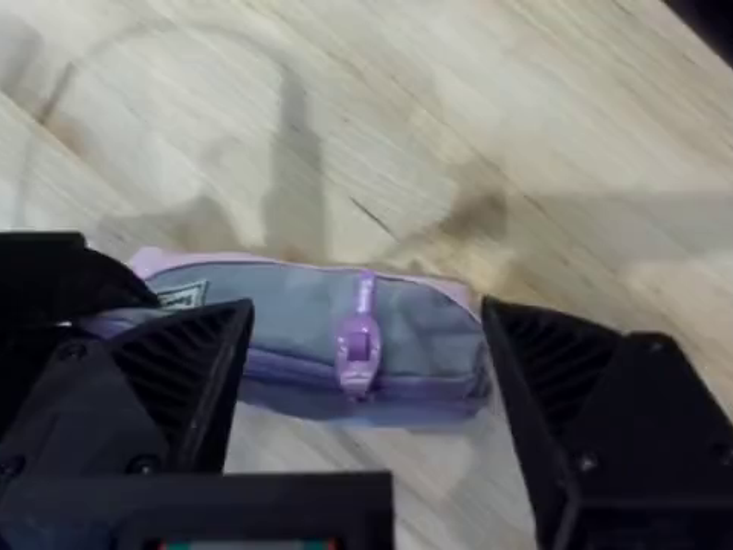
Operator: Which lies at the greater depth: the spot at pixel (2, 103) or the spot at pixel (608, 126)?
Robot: the spot at pixel (2, 103)
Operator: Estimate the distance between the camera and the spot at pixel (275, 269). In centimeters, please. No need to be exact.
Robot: roughly 28 centimeters
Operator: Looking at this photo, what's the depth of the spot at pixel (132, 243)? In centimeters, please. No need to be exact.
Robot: roughly 36 centimeters
